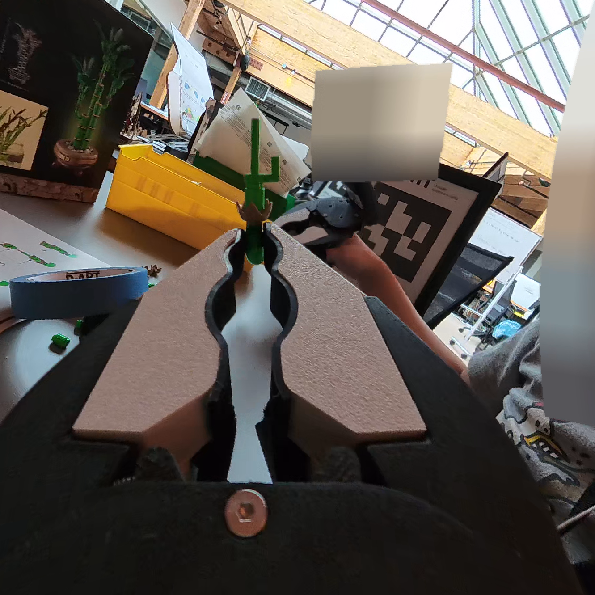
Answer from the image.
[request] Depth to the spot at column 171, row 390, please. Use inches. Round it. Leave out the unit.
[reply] 3
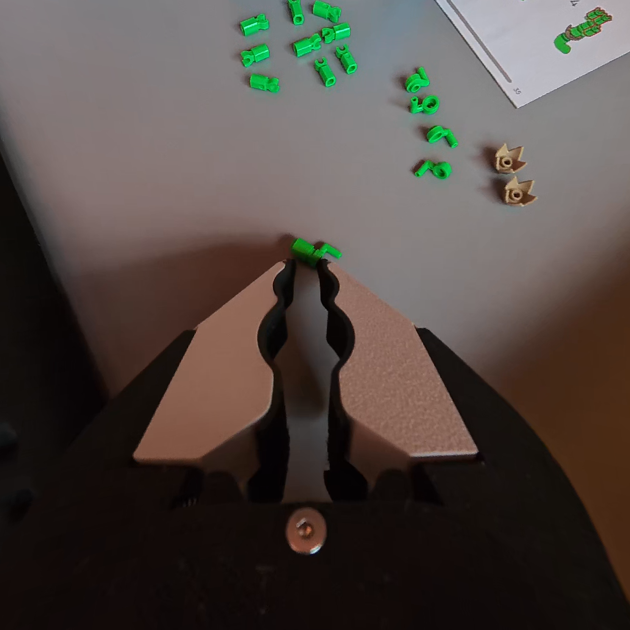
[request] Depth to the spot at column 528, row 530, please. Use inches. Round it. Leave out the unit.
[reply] 2
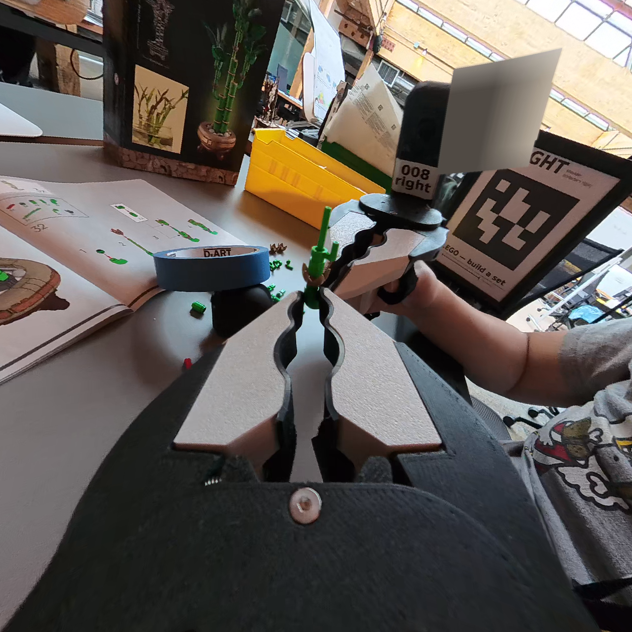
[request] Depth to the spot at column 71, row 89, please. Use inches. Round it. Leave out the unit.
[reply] 90
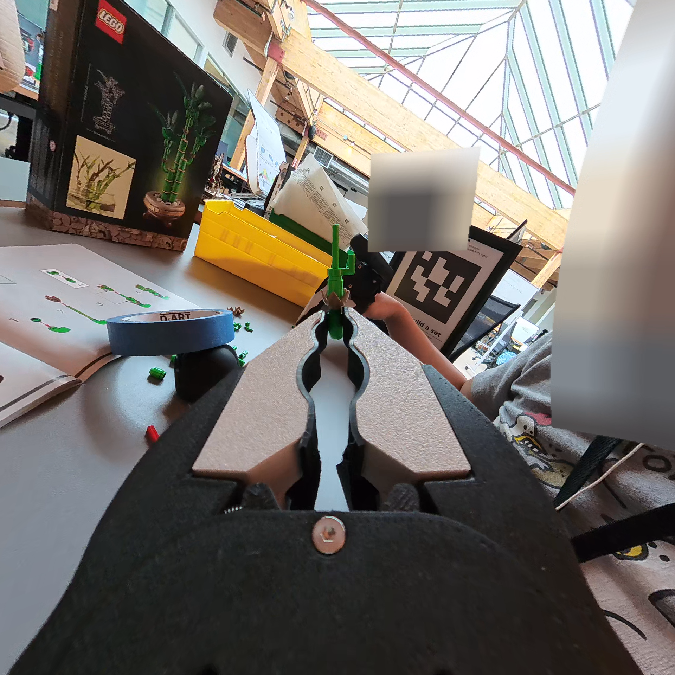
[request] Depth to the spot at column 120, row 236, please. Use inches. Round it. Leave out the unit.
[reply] 16
